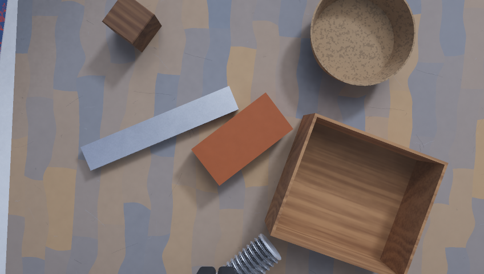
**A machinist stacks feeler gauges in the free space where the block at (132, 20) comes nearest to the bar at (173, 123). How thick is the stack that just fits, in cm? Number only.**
4.2

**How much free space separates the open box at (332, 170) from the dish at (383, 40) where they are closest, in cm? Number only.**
2.5

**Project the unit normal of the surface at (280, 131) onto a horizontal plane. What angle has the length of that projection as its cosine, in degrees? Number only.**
90

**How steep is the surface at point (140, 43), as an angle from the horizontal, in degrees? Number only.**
90

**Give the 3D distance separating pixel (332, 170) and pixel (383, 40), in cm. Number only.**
9.2

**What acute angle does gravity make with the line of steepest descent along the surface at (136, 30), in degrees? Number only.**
89

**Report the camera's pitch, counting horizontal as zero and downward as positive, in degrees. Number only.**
87

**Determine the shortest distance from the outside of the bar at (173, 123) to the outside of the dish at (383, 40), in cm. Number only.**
5.6

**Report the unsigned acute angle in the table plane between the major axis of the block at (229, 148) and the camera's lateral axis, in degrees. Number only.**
37

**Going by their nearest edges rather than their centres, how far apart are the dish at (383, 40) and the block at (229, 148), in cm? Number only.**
3.7

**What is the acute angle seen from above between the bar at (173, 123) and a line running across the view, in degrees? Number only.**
23

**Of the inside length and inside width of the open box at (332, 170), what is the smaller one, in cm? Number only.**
7.2

